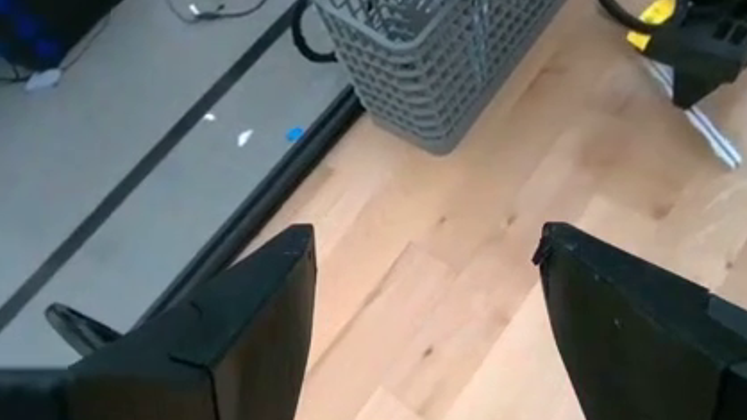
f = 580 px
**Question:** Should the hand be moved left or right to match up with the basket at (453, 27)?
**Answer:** right

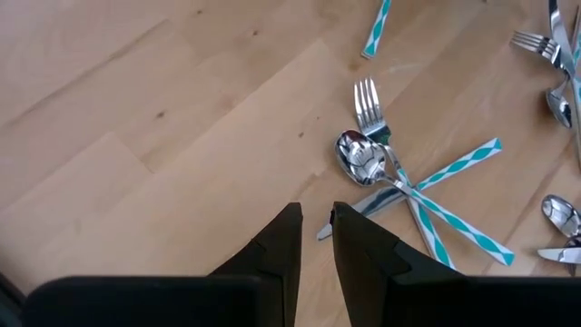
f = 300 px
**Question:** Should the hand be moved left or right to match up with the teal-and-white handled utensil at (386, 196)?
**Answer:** right

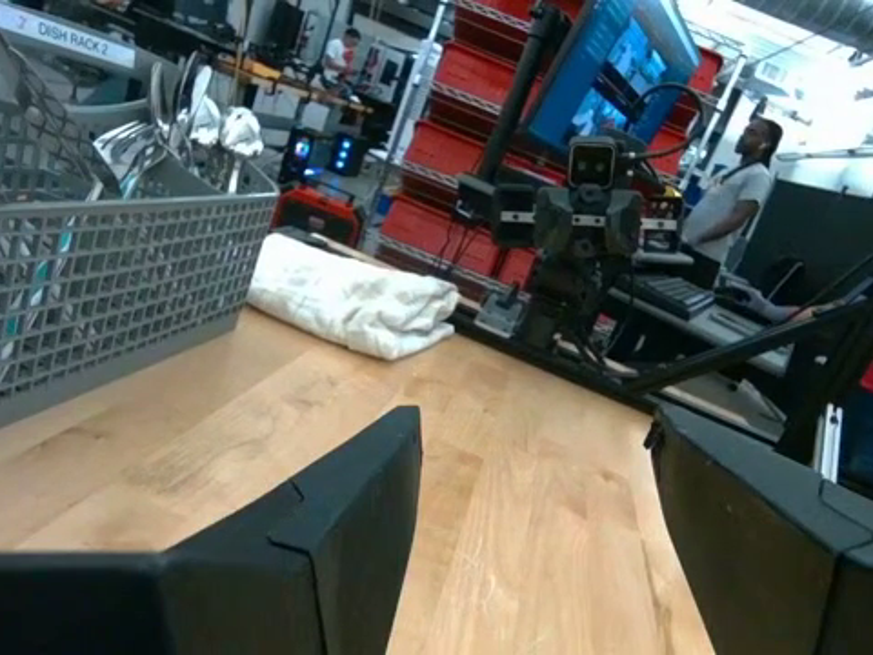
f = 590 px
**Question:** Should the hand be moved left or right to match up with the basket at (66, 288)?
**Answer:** left

